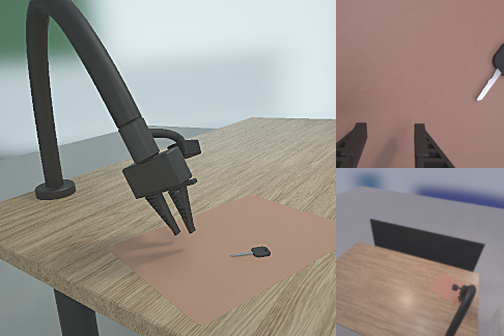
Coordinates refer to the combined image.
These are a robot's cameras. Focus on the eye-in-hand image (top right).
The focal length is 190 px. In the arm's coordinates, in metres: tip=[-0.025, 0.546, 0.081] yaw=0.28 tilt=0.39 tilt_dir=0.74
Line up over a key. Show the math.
Key: at (501, 66)
Spot straight below the gripper: (383, 119)
Gap right in the picture ≈ 0.097 m
Gap up in the picture ≈ 0.036 m
Picture right, in the arm's axes = (cos(yaw), sin(yaw)) = (cos(0.28), sin(0.28)) = (0.961, 0.276)
Picture up, in the arm's axes = (-sin(yaw), cos(yaw)) = (-0.276, 0.961)
Move = gap right × picture right + gap up × picture up = 0.097 × (0.961, 0.276) + 0.036 × (-0.276, 0.961) = (0.083, 0.061) m
New position = tip + move = (-0.025, 0.546) + (0.083, 0.061) = (0.058, 0.607) m
Distance to move = √(0.083² + 0.061²) = 0.103 m
Lined up to begin with (within 0.02 m)? 0.103 ≥ 0.02, so no
